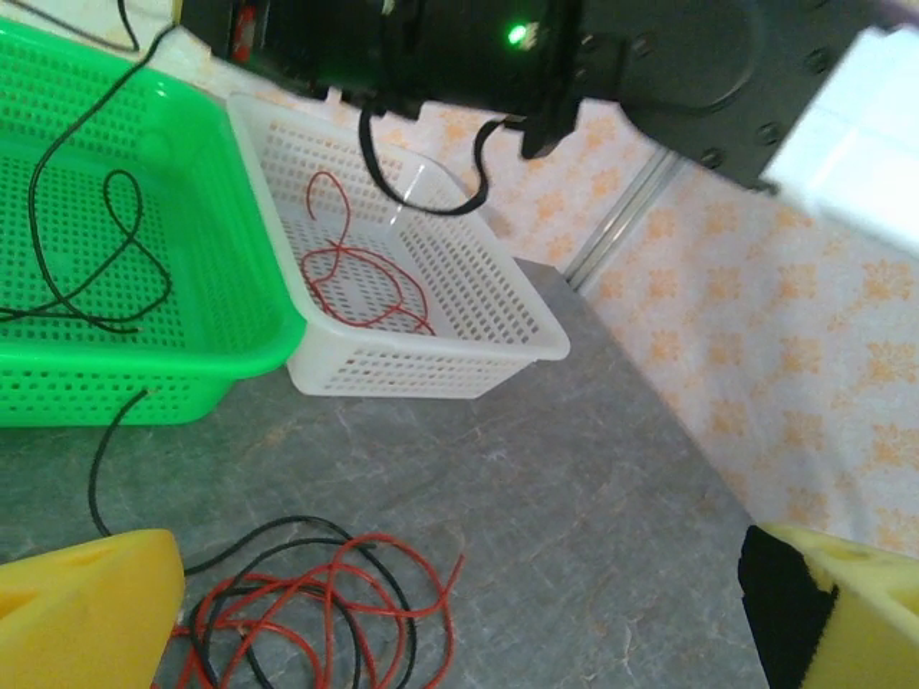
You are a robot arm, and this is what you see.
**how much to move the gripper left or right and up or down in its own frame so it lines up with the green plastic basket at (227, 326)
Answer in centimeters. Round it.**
left: 17, then down: 10

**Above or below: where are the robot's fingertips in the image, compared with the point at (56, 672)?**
above

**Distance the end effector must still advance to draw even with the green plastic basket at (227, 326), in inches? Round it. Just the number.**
12

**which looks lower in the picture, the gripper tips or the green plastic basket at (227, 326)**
the gripper tips

